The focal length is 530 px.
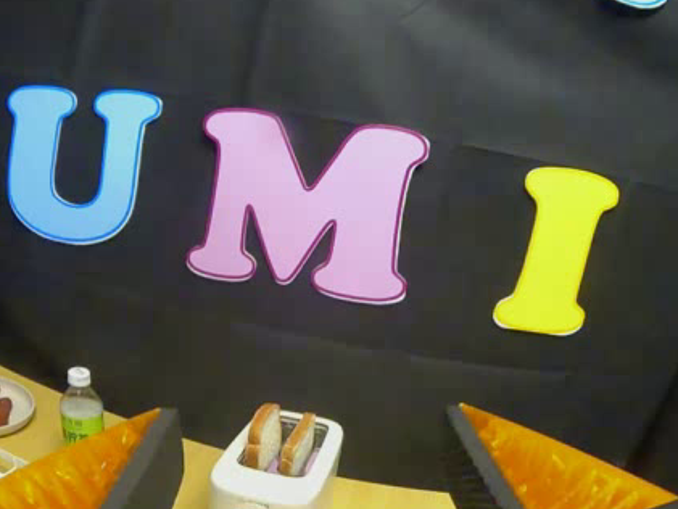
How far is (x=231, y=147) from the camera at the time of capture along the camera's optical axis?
0.782 meters

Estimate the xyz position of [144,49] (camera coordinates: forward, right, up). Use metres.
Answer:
(0.774, -0.326, 0.387)

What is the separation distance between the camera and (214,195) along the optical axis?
0.797m

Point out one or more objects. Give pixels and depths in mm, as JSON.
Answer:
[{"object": "bottle", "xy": [81, 405], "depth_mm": 599}]

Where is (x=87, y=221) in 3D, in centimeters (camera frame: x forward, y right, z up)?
(82.9, -42.8, 5.7)

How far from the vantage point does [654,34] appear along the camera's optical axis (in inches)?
27.28

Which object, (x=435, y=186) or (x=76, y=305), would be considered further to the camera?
(x=76, y=305)

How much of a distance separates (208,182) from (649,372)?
83.8cm

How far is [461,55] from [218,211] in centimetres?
46.7

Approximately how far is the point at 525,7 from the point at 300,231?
54.3 cm

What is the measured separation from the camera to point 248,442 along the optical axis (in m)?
0.564

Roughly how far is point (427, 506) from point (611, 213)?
1.918 ft

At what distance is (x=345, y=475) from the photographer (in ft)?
2.826

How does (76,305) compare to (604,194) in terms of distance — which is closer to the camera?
(604,194)

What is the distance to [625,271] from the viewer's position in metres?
0.769

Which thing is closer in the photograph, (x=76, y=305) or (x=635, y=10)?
(x=635, y=10)

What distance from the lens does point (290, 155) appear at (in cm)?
77.7

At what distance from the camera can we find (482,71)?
0.736 metres
